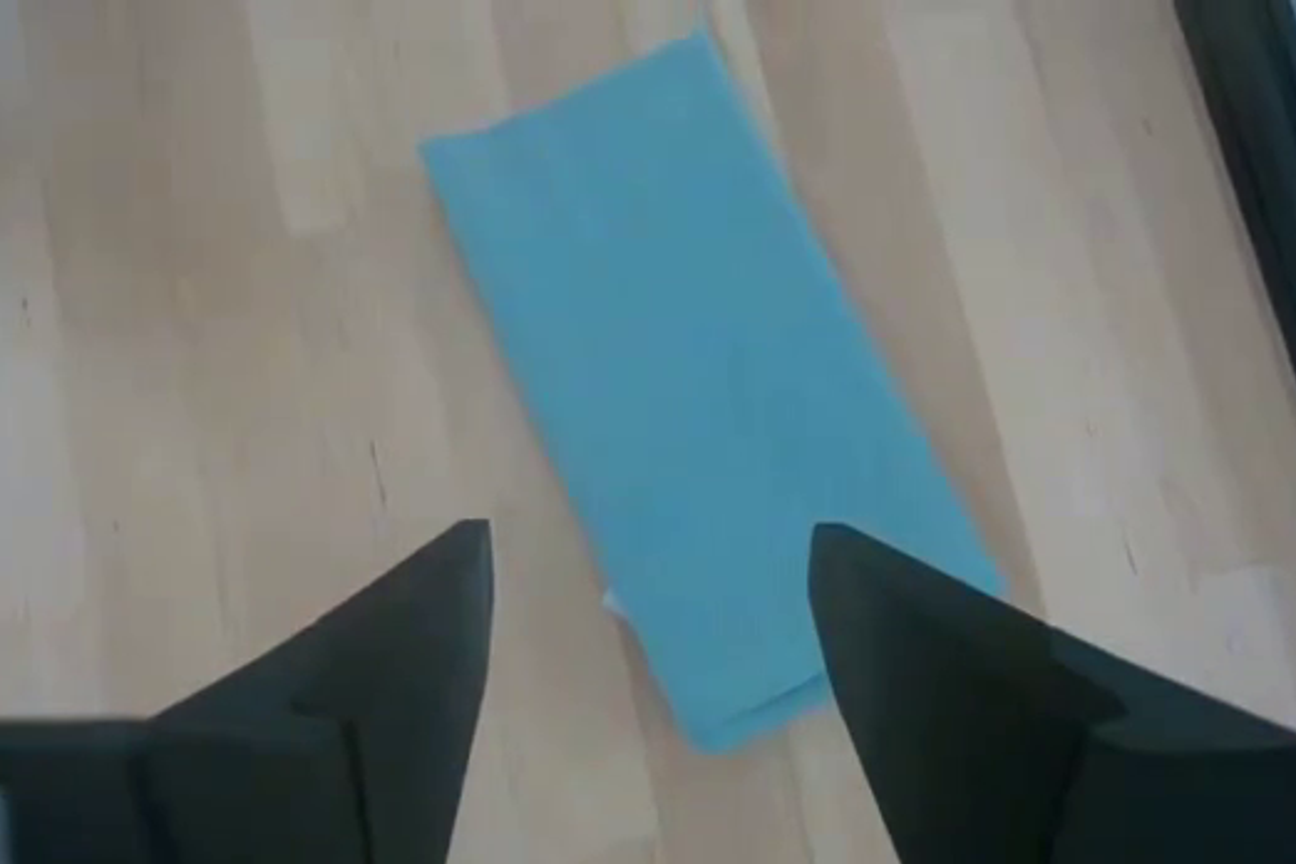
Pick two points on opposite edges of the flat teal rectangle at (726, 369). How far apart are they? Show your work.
True span ≈ 11.4 cm
Edges: (554, 463), (848, 303)
Apparent span = sqrt((848 - 554)^2 + (463 - 303)^2) = 335 px
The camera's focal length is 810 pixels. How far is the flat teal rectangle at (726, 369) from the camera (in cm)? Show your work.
Distance = focal length * true span / apparent span = 810 * 11.4 / 335 = 27.6 cm
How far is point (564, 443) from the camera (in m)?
0.270
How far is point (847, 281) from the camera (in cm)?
28.4
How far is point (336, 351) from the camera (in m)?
0.298
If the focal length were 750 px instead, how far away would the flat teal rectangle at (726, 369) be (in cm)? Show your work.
Distance = focal length * true span / apparent span = 750 * 11.4 / 335 = 25.5 cm
